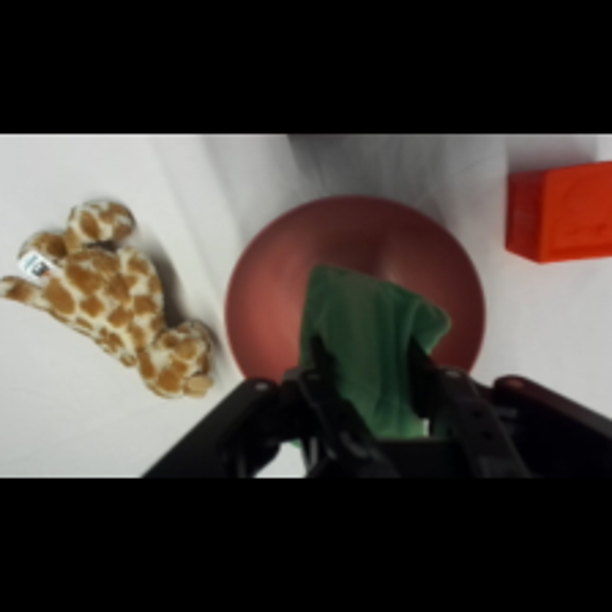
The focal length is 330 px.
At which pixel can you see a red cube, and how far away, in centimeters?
[561, 211], 19.6 centimeters

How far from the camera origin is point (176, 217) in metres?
0.283

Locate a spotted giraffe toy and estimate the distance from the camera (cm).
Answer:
[110,293], 25.8 cm

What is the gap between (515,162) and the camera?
9.14 inches

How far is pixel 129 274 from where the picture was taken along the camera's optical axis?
0.847 feet

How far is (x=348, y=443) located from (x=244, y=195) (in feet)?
0.771

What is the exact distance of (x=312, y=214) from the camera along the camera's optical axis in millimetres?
224

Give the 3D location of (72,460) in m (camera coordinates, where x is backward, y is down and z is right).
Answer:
(-0.400, 0.182, -0.284)

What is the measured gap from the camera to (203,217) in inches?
11.01

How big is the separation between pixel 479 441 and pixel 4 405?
1.666ft

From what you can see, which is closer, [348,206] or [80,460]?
[348,206]

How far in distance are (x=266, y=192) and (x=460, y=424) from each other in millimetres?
230

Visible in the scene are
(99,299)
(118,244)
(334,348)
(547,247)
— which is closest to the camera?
(334,348)

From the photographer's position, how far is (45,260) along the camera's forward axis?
0.247 metres

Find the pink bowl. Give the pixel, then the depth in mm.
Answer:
(329,236), 256 mm

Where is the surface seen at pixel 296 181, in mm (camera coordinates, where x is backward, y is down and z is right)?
(-259, -101, -8)

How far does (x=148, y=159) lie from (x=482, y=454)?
0.303 metres

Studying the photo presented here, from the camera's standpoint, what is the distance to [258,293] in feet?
0.862

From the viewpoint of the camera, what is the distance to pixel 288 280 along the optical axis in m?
0.275

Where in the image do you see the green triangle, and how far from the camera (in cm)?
(370, 348), 14.0 cm

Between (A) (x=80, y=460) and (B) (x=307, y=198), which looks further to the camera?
(A) (x=80, y=460)
